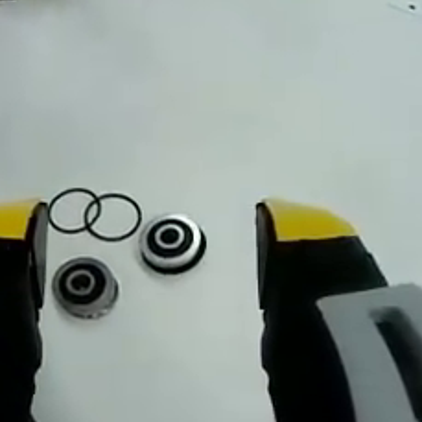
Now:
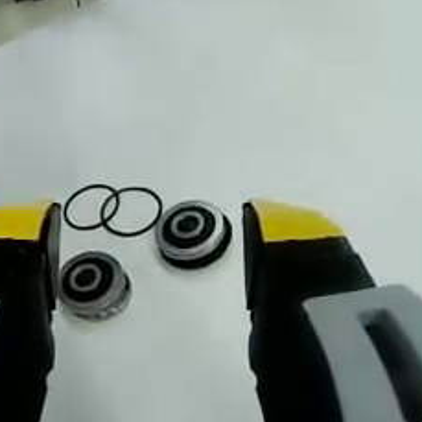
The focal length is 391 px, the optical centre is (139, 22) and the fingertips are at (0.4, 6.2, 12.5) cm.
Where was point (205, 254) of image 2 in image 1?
[185, 263]
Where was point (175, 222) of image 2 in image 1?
[158, 233]
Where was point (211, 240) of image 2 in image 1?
[190, 250]
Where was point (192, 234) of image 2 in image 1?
[174, 245]
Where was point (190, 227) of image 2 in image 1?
[172, 239]
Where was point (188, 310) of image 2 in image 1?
[173, 314]
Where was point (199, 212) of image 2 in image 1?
[179, 225]
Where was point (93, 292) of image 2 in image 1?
[88, 295]
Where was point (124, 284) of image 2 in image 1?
[114, 289]
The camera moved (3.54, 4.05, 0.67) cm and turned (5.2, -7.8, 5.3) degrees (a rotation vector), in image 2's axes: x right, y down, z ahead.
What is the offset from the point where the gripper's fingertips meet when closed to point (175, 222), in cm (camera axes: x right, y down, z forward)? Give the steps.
In image 1: (158, 233)
Lens distortion: large, but it mostly cancels out here
Without the rotation = (158, 233) rotated by (-5.2, 7.8, -5.3) degrees = (237, 281)
Shift in x = 237 − 175 = 62 px
Pixels from centre = 237 − 139 = 98 px
Depth = (focal length × move right − pixels from centre × move ahead) ÷ shift = (391 × 3.54 − 98 × 0.67) ÷ 62 = (1384.14 − 65.66) ÷ 62 = 1318.48 ÷ 62 = 21.3 cm
Right of the camera ≈ 2.2 cm
Down from the camera ≈ 12.0 cm
Offset = (right, down, depth) − fingertips = (2.2, 12.0, 21.3) − (0.4, 6.2, 12.5) = (1.8, 5.8, 8.8) cm
Between the fingers? no
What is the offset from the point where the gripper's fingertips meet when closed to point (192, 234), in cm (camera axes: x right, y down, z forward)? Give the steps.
In image 1: (174, 245)
Lens distortion: large, but it mostly cancels out here
Without the rotation = (174, 245) rotated by (-5.2, 7.8, -5.3) degrees = (257, 294)
Shift in x = 257 − 192 = 65 px
Pixels from centre = 257 − 139 = 118 px
Depth = (focal length × move right − pixels from centre × move ahead) ÷ shift = (391 × 3.54 − 118 × 0.67) ÷ 65 = (1384.14 − 79.06) ÷ 65 = 1305.08 ÷ 65 = 20.1 cm
Right of the camera ≈ 3.1 cm
Down from the camera ≈ 12.4 cm
Offset = (right, down, depth) − fingertips = (3.1, 12.4, 20.1) − (0.4, 6.2, 12.5) = (2.7, 6.2, 7.6) cm
Between the fingers? no
